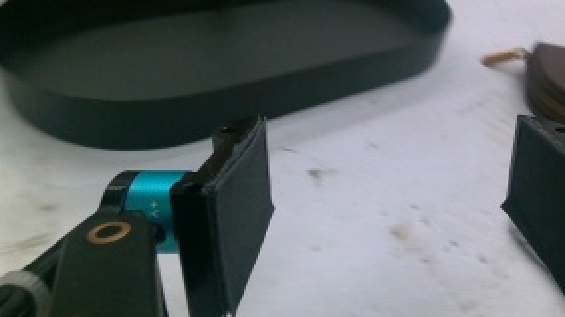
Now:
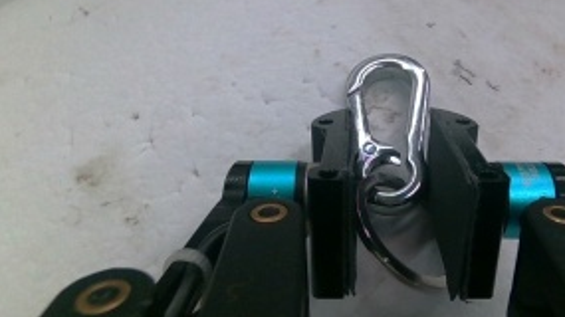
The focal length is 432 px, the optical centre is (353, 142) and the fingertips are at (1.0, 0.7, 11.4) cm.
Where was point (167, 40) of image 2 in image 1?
[422, 169]
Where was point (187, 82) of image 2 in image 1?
[438, 194]
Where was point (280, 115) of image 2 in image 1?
[492, 222]
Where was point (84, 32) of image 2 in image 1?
[376, 156]
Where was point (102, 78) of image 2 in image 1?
[391, 182]
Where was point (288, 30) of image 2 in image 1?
[488, 177]
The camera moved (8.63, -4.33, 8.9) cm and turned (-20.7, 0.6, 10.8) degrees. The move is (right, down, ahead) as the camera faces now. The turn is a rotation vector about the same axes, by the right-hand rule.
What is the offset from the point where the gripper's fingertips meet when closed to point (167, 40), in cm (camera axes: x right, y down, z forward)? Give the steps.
Same point in image 1: (422, 169)
Lens distortion: small
Without the rotation = (422, 169) rotated by (20.7, -0.6, -10.8) degrees = (409, -4)
Shift in x = 409 - 167 = 242 px
Pixels from centre = 409 - 353 = 56 px
Depth = (focal length * move right - pixels from centre * move ahead) / shift = (432 * 8.63 - 56 * 8.9) / 242 = (3728.16 - 498.4) / 242 = 3229.76 / 242 = 13.3 cm
Right of the camera = (x - centre x) * depth / focal length = (167 - 353) * 13.3 / 432 = -5.7 cm
Down from the camera = (y - centre y) * depth / focal length = (40 - 142) * 13.3 / 432 = -3.1 cm
Offset = (right, down, depth) - fingertips = (-5.7, -3.1, 13.3) - (1.0, 0.7, 11.4) = (-6.7, -3.8, 1.9) cm
If I closed now, would that point be between the fingertips? no
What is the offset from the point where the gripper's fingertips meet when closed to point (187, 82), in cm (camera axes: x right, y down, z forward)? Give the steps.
Same point in image 1: (438, 194)
Lens distortion: small
Without the rotation = (438, 194) rotated by (20.7, -0.6, -10.8) degrees = (429, 19)
Shift in x = 429 - 187 = 242 px
Pixels from centre = 429 - 353 = 76 px
Depth = (focal length * move right - pixels from centre * move ahead) / shift = (432 * 8.63 - 76 * 8.9) / 242 = (3728.16 - 676.4) / 242 = 3051.76 / 242 = 12.6 cm
Right of the camera = (x - centre x) * depth / focal length = (187 - 353) * 12.6 / 432 = -4.8 cm
Down from the camera = (y - centre y) * depth / focal length = (82 - 142) * 12.6 / 432 = -1.8 cm
Offset = (right, down, depth) - fingertips = (-4.8, -1.8, 12.6) - (1.0, 0.7, 11.4) = (-5.8, -2.5, 1.2) cm
If I closed now, would that point be between the fingertips? no
